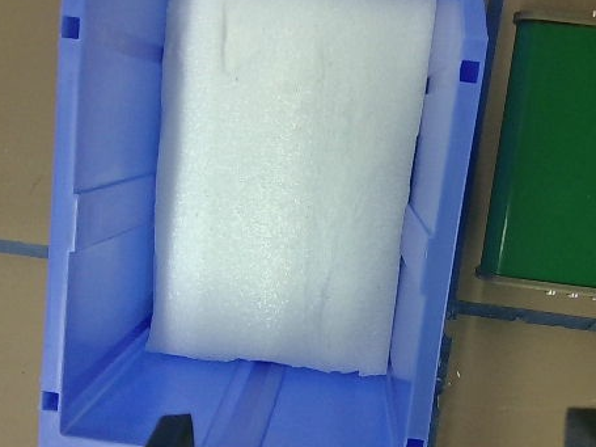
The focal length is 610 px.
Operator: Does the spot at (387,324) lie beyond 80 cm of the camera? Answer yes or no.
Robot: no
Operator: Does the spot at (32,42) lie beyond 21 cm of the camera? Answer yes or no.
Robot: yes
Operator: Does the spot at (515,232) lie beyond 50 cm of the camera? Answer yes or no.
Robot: no
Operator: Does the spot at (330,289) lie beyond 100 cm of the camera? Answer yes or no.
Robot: no
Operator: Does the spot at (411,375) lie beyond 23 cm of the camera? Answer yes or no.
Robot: yes
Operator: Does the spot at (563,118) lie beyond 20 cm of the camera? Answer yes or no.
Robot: yes
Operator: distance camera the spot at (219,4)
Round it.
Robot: In camera coordinates, the spot at (219,4) has a depth of 39 cm.
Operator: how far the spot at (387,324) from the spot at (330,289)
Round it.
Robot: A straight line from the spot at (387,324) to the spot at (330,289) would be 5 cm long.
